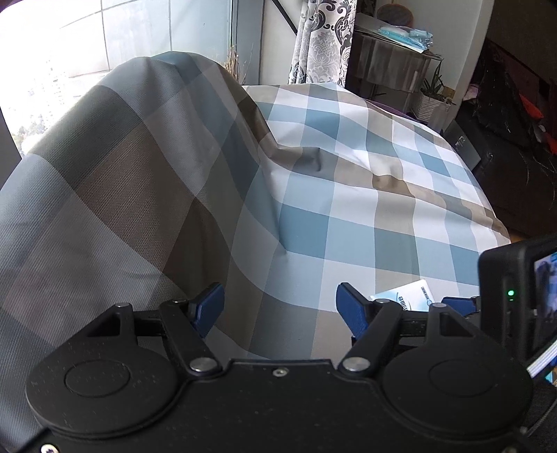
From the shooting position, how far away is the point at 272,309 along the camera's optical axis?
23.9 centimetres

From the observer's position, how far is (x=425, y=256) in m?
0.296

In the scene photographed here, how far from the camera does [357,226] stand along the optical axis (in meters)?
0.317

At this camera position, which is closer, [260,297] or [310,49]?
[260,297]

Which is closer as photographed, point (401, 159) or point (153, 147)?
point (153, 147)

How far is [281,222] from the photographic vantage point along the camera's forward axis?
0.998 feet

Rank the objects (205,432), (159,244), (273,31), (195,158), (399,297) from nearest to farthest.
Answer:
1. (205,432)
2. (159,244)
3. (195,158)
4. (399,297)
5. (273,31)

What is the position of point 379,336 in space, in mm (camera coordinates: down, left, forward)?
(34, -31, 73)

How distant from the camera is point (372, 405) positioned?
0.045 m

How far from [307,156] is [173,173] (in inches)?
9.59

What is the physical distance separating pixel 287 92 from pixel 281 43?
25.92 inches

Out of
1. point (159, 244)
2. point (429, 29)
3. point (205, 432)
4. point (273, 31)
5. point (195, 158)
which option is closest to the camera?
point (205, 432)

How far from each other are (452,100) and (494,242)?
2.766 feet

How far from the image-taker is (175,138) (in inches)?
5.96

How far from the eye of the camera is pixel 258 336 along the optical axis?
0.713 ft

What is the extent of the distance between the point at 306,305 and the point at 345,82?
0.683 metres

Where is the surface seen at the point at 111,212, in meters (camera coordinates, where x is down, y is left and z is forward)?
(-0.007, 0.080, 0.103)

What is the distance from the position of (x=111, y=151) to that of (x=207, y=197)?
7.8 cm

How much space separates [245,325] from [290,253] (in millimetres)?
103

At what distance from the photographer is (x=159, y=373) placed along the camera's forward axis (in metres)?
0.052

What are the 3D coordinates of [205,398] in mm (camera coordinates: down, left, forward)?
(39, 17, 48)

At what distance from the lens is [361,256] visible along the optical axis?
11.46 inches

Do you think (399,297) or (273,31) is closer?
(399,297)
